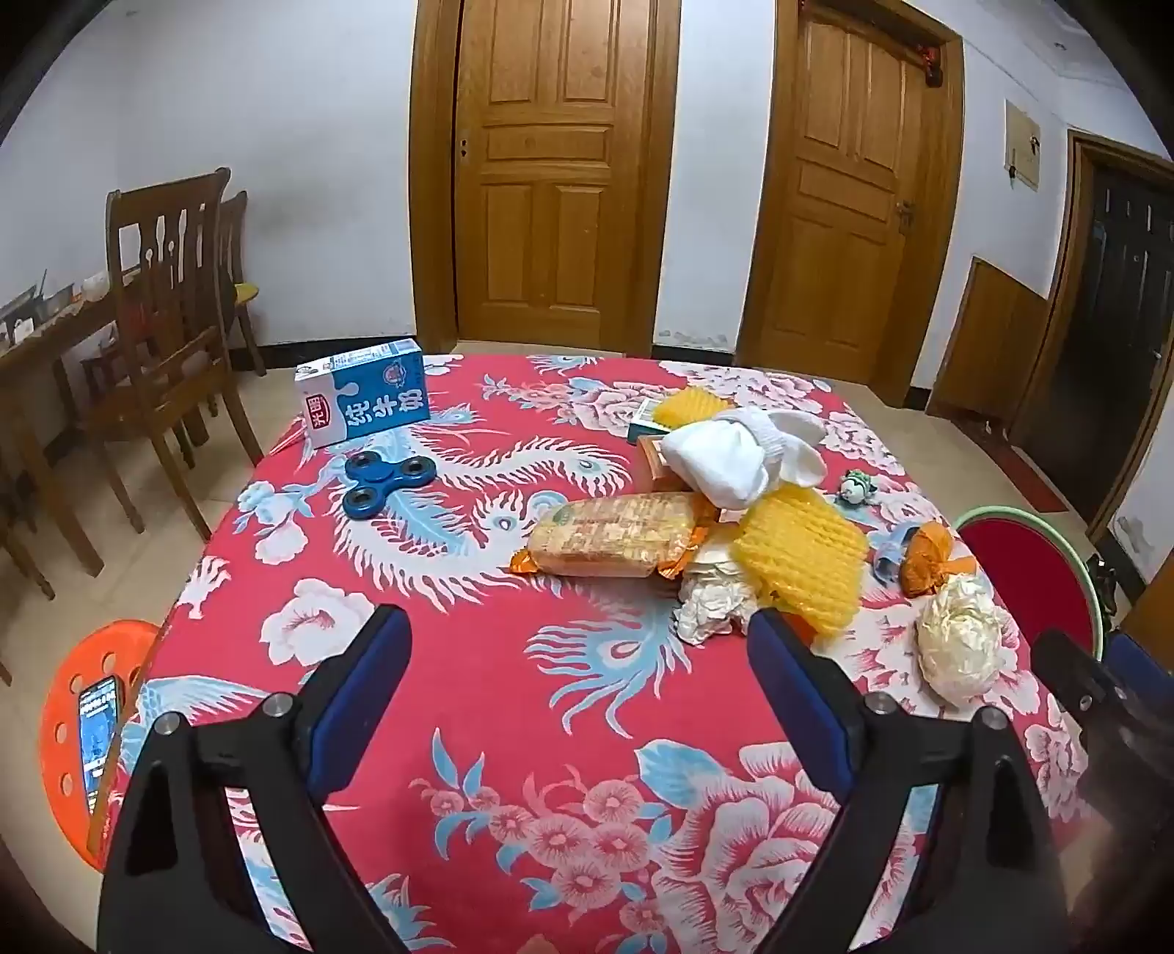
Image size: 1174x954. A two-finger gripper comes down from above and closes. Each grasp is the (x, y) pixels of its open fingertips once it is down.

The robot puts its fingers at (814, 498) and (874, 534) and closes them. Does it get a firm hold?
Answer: No

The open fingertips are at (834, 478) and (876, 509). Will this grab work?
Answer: Yes

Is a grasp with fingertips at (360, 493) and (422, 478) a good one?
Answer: No

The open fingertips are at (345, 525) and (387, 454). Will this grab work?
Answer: Yes

